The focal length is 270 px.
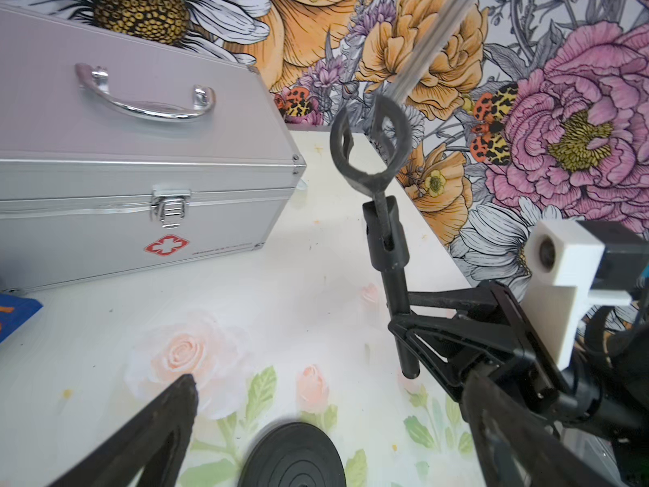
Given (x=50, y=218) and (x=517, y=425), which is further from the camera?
(x=50, y=218)

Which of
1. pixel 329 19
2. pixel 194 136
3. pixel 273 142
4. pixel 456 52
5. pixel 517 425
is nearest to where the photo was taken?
pixel 517 425

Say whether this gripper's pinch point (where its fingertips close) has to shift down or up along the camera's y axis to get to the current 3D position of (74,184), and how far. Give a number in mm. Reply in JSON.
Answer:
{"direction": "up", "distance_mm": 85}

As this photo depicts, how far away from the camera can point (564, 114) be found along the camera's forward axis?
49.3cm

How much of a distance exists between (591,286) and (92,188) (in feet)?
1.075

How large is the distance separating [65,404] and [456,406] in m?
0.477

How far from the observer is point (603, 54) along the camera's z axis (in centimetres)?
43.9

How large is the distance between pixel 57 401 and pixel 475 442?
1.045 ft

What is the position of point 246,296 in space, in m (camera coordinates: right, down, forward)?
(-0.102, 0.064, 0.363)

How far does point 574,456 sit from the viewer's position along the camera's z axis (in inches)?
2.39

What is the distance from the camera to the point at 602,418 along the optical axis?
0.169 meters

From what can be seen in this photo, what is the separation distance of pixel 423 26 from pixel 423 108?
16.6 cm

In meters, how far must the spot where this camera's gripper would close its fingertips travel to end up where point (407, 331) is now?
0.115

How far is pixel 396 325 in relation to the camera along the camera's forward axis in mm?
198

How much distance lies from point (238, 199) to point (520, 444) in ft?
0.884

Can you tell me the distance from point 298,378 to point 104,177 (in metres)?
0.274

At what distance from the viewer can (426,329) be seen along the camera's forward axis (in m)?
0.191

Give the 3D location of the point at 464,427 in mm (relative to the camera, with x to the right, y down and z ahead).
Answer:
(212, 261, 413)

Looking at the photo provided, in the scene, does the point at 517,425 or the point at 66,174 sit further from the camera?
the point at 66,174

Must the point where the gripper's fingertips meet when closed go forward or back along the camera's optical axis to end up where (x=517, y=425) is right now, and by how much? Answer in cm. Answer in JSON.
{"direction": "back", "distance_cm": 2.6}

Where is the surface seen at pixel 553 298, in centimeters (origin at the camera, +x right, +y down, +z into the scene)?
(14.8, 3.3, 17.1)

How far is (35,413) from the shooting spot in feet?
0.761

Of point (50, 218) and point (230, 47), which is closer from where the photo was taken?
point (50, 218)

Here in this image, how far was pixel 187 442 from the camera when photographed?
9.4cm

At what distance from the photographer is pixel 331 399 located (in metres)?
0.346

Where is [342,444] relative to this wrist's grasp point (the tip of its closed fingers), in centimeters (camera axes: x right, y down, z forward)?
(1.8, 17.3, 22.9)

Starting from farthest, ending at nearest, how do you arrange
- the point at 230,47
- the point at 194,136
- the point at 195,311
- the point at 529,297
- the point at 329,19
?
the point at 329,19 → the point at 230,47 → the point at 195,311 → the point at 194,136 → the point at 529,297
